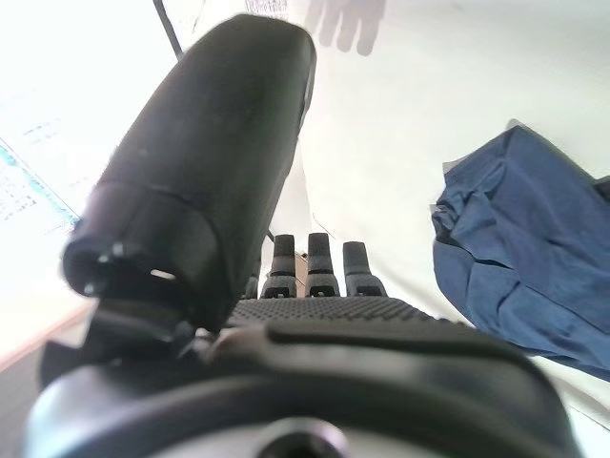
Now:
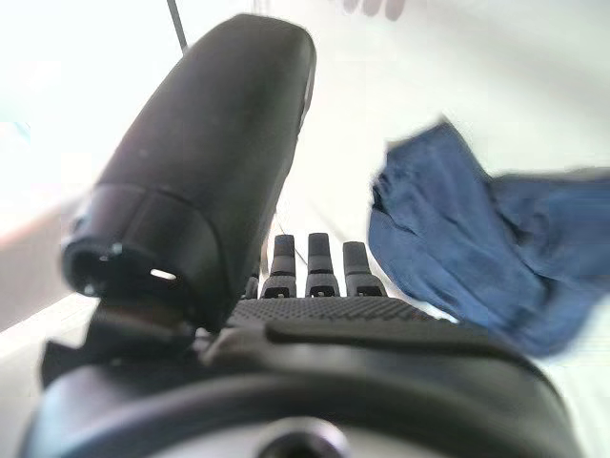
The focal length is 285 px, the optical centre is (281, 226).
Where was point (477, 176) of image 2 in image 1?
[580, 179]
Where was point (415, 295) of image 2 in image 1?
[514, 342]
